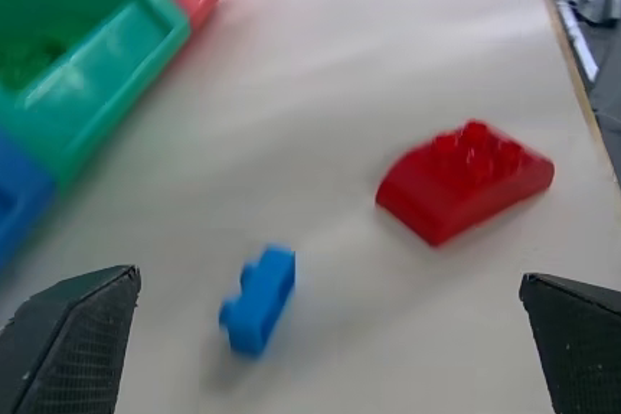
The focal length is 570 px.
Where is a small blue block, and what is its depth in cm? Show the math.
Location: (251, 315)
Edges: (233, 349), (280, 247)
Size in the image = sqrt((280 - 233)^2 + (349 - 247)^2) = 112 px
Actual size ≈ 3.4 cm
Distance = focal length * actual size / size in the image = 570 * 3.4 / 112 = 17.3 cm
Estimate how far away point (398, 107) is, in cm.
26.7
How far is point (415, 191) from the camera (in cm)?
20.1
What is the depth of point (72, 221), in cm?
21.1
